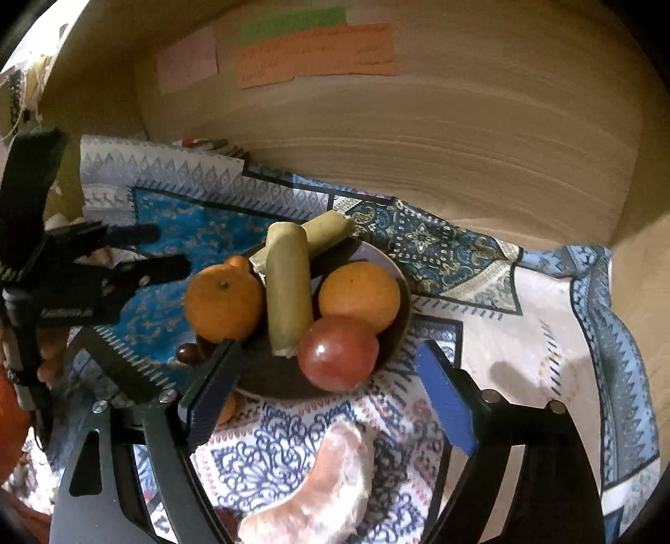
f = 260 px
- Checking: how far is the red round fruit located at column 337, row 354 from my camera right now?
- 14.1 centimetres
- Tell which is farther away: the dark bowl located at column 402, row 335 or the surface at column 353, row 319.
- The dark bowl located at column 402, row 335
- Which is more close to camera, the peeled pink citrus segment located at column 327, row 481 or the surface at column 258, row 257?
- The peeled pink citrus segment located at column 327, row 481
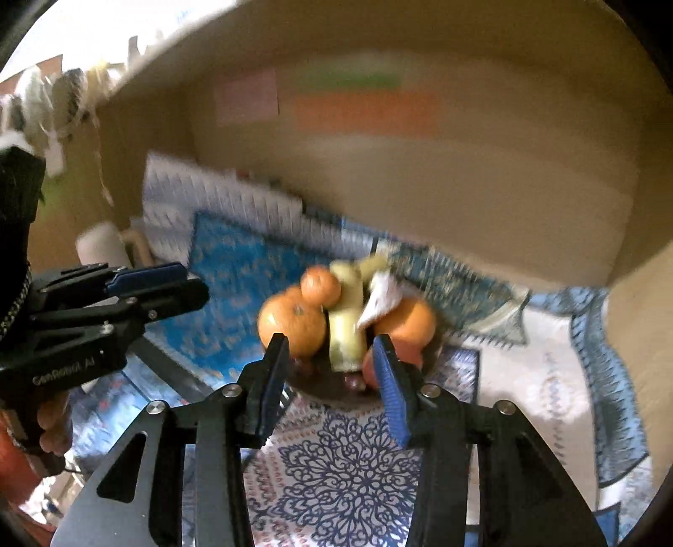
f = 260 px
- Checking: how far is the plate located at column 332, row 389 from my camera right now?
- 21.4 centimetres
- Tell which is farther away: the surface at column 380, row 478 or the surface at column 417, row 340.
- The surface at column 417, row 340
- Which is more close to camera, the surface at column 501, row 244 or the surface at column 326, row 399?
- The surface at column 326, row 399
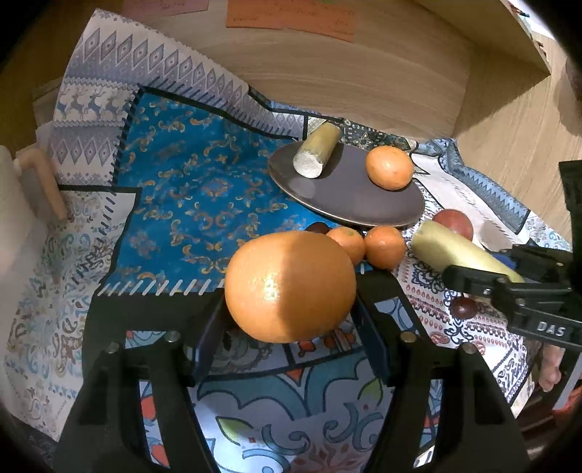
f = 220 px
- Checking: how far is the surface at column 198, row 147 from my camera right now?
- 22.9 centimetres
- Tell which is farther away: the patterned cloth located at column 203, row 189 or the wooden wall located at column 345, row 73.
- The wooden wall
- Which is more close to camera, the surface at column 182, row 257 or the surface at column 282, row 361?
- The surface at column 282, row 361
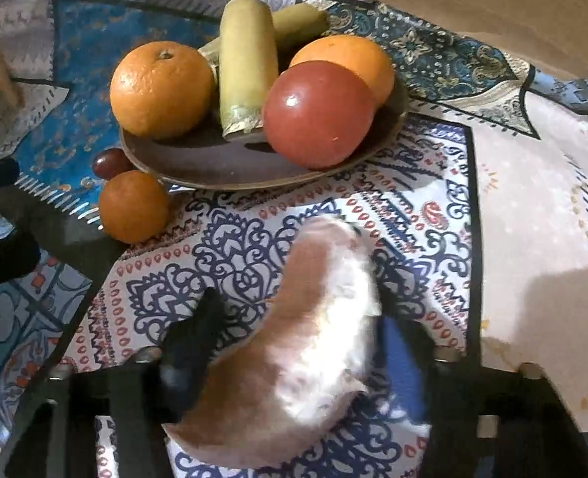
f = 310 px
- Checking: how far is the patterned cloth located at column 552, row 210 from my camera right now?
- 14.0 centimetres
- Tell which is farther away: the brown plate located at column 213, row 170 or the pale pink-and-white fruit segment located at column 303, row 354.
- The brown plate
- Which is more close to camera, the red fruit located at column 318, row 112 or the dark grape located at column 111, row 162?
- The red fruit
